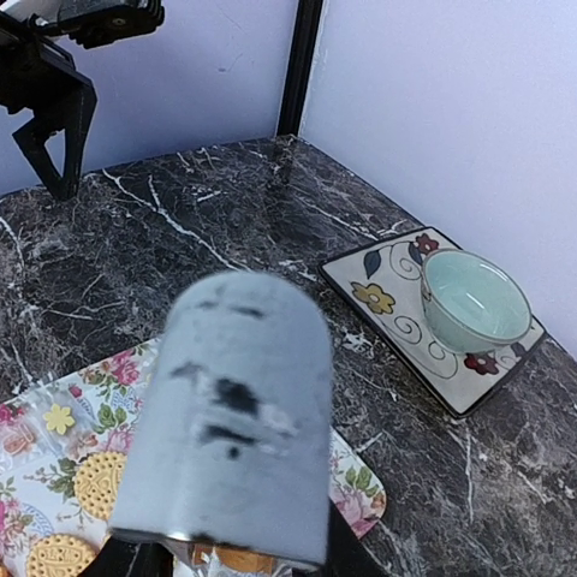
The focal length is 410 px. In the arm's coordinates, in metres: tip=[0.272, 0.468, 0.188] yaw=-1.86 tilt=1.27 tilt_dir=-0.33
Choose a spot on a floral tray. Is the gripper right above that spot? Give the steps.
Floral tray: at (35, 505)
Where the gripper would land: (233, 498)
Gap right in the picture ≈ -0.110 m
Gap up in the picture ≈ 0.035 m
Picture right, in the arm's axes = (cos(yaw), sin(yaw)) = (cos(-1.86), sin(-1.86)) = (-0.285, -0.958)
Picture up, in the arm's axes = (-sin(yaw), cos(yaw)) = (0.958, -0.285)
Move = gap right * picture right + gap up * picture up = -0.110 * (-0.285, -0.958) + 0.035 * (0.958, -0.285) = (0.065, 0.095) m
Goal = tip + move = (0.272, 0.468) + (0.065, 0.095) = (0.337, 0.563) m
Distance to move = sqrt(0.065^2 + 0.095^2) = 0.115 m
Lined up (within 0.02 m)? 0.115 >= 0.02, so no
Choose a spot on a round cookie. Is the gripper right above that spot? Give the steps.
Round cookie: at (96, 480)
Where the gripper would land: (233, 498)
Gap right in the picture ≈ -0.068 m
Gap up in the picture ≈ 0.057 m
Picture right, in the arm's axes = (cos(yaw), sin(yaw)) = (cos(-1.86), sin(-1.86)) = (-0.285, -0.958)
Picture up, in the arm's axes = (-sin(yaw), cos(yaw)) = (0.958, -0.285)
Move = gap right * picture right + gap up * picture up = -0.068 * (-0.285, -0.958) + 0.057 * (0.958, -0.285) = (0.074, 0.049) m
Goal = tip + move = (0.272, 0.468) + (0.074, 0.049) = (0.346, 0.517) m
Distance to move = sqrt(0.074^2 + 0.049^2) = 0.089 m
Lined up (within 0.02 m)? 0.089 >= 0.02, so no
